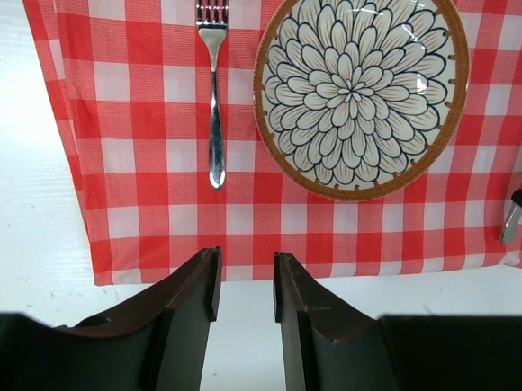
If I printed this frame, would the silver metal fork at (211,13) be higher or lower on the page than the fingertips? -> higher
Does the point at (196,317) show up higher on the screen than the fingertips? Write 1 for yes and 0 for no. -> 0
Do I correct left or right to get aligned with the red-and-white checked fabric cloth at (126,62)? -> left
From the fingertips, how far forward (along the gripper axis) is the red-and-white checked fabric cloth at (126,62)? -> 8.3 inches
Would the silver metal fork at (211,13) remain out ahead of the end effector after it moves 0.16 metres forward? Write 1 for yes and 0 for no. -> 1
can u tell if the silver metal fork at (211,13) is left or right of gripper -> left
